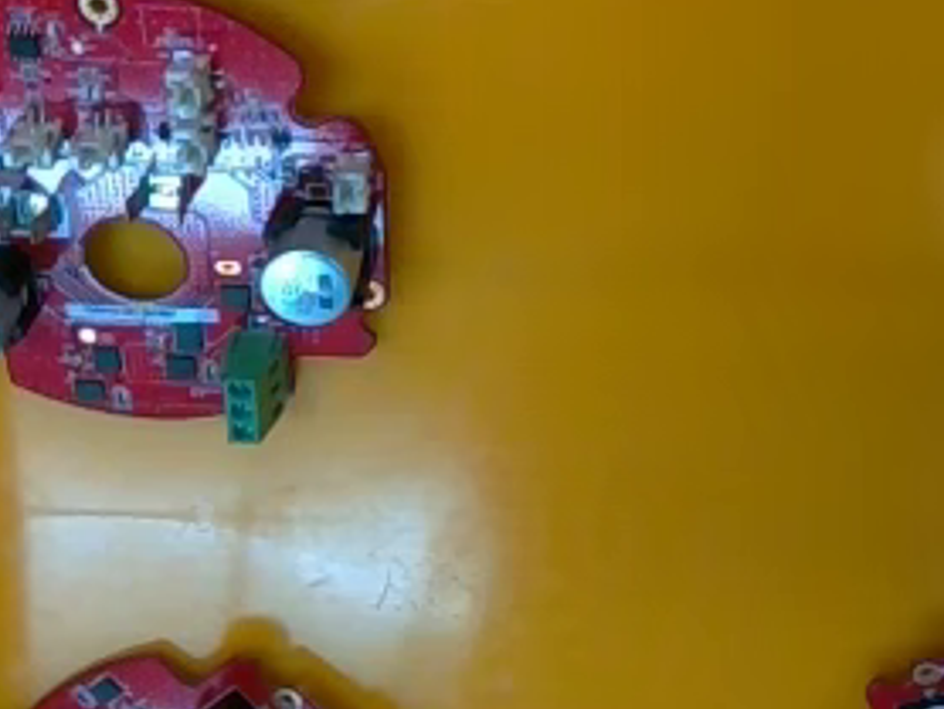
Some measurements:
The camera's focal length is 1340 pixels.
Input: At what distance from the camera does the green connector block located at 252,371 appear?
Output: about 241 millimeters
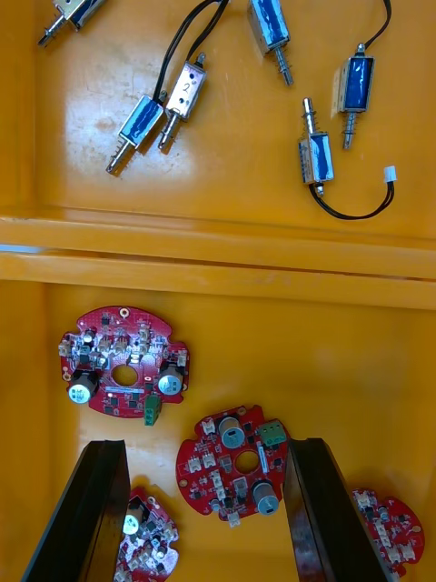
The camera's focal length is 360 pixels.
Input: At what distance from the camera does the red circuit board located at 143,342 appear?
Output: about 244 millimeters
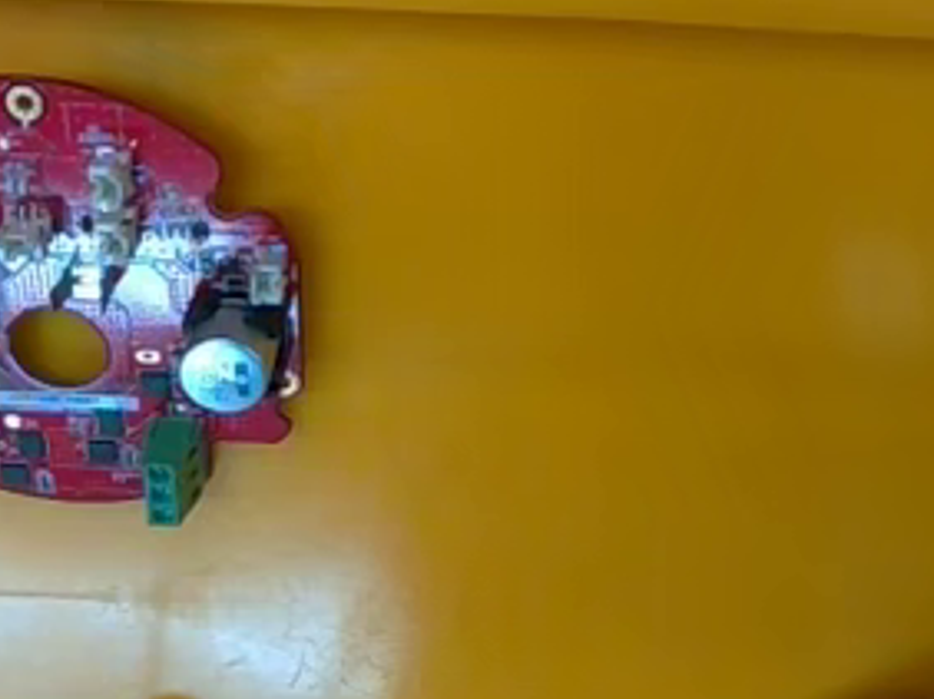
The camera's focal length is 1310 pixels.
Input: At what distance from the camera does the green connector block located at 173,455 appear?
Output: about 244 millimeters
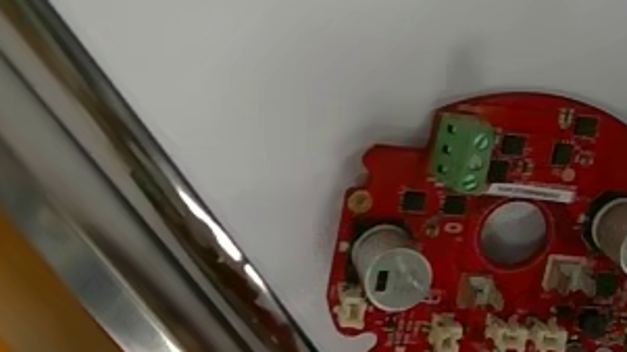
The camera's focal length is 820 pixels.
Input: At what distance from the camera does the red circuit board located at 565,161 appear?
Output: about 204 millimeters
